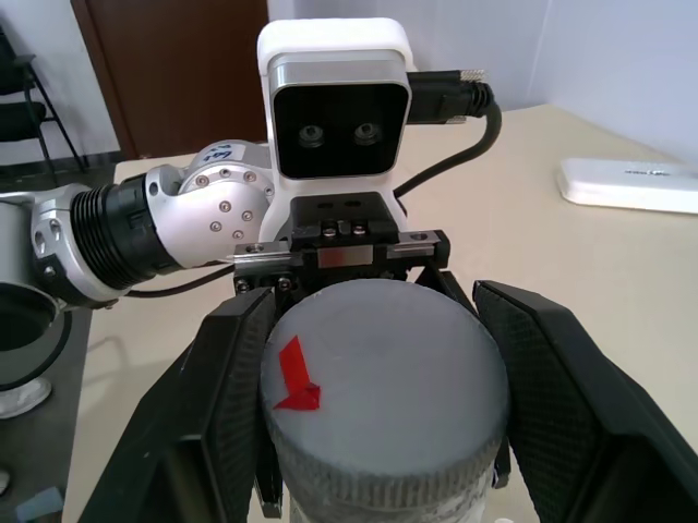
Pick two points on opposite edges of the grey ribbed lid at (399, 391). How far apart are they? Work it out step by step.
Physical span: about 4.4 cm
Endpoints: (266, 414), (505, 374)
Span in pixels = sqrt((505 - 266)^2 + (414 - 374)^2) = 242 px
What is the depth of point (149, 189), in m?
0.211
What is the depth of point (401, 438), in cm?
6.8
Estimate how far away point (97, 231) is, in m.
0.213
